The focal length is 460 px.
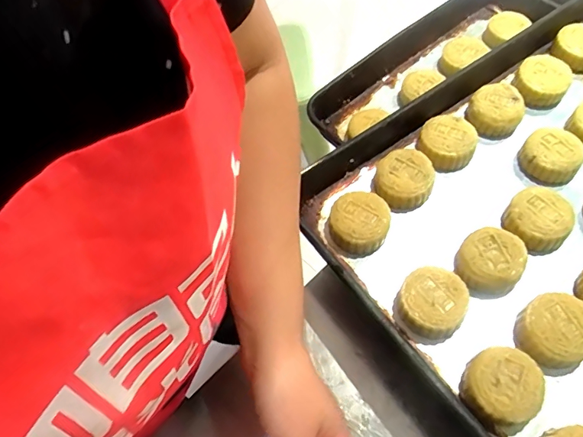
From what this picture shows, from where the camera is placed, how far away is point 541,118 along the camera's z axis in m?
0.55

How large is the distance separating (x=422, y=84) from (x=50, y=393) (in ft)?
1.80

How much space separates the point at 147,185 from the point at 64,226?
0.103 ft

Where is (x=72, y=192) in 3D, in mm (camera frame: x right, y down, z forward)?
(-75, -9, 161)

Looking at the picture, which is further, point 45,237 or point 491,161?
point 491,161

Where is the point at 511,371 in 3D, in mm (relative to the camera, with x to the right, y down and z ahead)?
(184, 128, 370)

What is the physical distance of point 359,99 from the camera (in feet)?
2.02

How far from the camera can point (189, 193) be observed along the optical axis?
0.19m

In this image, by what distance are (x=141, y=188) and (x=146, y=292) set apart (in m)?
0.05

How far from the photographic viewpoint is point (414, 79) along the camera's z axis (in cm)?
60.4

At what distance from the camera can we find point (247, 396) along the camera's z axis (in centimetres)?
56.4

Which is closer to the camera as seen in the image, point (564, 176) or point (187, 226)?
point (187, 226)

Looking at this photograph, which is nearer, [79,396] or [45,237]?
[45,237]

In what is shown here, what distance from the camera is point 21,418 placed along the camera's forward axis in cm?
17.0

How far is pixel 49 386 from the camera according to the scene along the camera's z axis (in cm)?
17.9

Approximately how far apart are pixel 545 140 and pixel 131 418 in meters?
0.48

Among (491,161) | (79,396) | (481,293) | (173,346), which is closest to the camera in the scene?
(79,396)

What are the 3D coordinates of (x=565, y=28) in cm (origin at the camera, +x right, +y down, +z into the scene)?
(35.6, -24.7, 57.2)

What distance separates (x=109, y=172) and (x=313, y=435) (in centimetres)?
23.8

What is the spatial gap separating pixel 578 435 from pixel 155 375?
32.5 cm

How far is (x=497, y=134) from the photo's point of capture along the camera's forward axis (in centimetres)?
51.7

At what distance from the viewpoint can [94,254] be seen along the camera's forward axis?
177mm

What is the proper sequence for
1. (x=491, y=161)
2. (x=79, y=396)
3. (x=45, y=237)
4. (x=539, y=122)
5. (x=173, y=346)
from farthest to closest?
(x=491, y=161) > (x=539, y=122) > (x=173, y=346) > (x=79, y=396) > (x=45, y=237)
